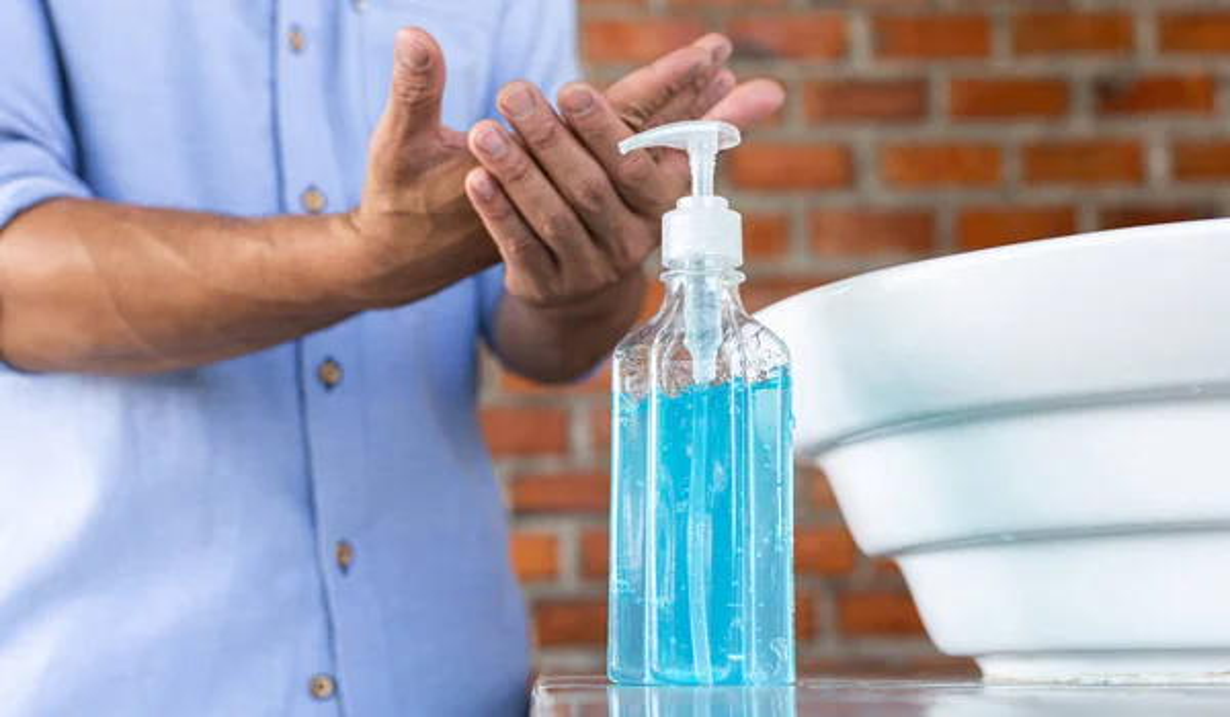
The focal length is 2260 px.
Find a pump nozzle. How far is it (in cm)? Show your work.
Pixel: (698, 234)
Edges: (689, 121), (708, 382)
Apparent size = √((708 − 689)² + (382 − 121)²) = 262 px
Actual size ≈ 9.5 cm
Distance = focal length × actual size / apparent size = 2260 × 9.5 / 262 = 81.9 cm
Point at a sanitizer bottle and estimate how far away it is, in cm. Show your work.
Pixel: (702, 461)
Edges: (698, 121), (702, 683)
Apparent size = √((702 − 698)² + (683 − 121)²) = 562 px
Actual size ≈ 20.4 cm
Distance = focal length × actual size / apparent size = 2260 × 20.4 / 562 = 82.0 cm
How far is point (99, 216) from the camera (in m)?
1.074
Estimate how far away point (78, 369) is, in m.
1.103
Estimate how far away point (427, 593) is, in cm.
118.0
